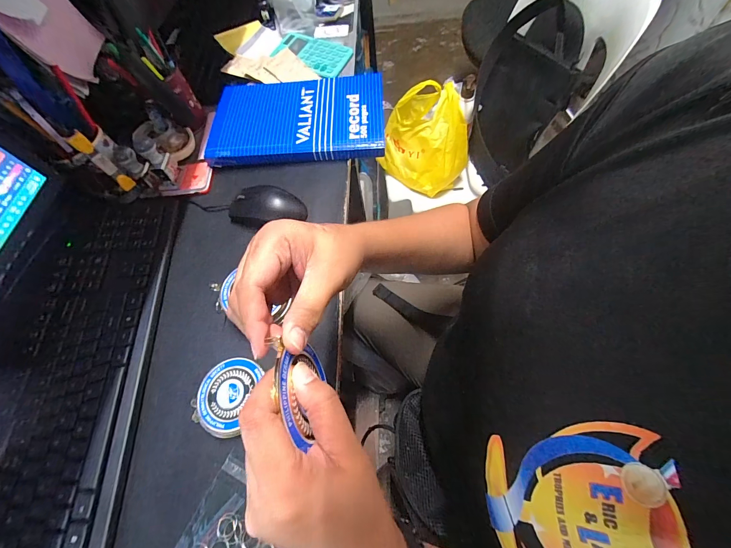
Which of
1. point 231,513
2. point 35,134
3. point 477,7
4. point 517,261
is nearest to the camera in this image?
point 517,261

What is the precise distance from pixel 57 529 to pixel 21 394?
146 mm

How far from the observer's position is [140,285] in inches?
16.43

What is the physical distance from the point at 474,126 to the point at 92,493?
96.7cm

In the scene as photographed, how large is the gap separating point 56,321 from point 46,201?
16.2 cm

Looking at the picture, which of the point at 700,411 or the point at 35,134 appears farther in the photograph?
the point at 35,134

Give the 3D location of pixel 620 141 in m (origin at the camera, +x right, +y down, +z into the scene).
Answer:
(0.156, -0.081, 0.195)

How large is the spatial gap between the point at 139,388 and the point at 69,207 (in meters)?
0.316

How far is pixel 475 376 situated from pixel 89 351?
1.400 ft

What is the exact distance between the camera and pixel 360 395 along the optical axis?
2.916 ft

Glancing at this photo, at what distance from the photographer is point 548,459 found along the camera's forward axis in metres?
0.174

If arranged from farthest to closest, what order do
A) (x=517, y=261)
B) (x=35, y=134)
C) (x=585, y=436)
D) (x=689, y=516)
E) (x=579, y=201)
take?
1. (x=35, y=134)
2. (x=517, y=261)
3. (x=579, y=201)
4. (x=585, y=436)
5. (x=689, y=516)

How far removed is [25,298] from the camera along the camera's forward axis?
403 millimetres

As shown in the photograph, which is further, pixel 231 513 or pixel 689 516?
pixel 231 513

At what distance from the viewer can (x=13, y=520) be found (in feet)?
0.969

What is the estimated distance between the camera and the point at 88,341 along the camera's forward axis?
379 millimetres

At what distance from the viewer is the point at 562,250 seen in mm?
207

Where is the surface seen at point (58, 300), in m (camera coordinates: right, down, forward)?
(-0.383, 0.033, 0.397)

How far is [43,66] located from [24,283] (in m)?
0.284

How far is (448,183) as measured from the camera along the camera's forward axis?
80.5 centimetres

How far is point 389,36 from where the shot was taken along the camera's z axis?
1824 millimetres

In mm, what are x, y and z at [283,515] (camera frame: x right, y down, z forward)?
(-38, 112, 147)

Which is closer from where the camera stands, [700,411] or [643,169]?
[700,411]
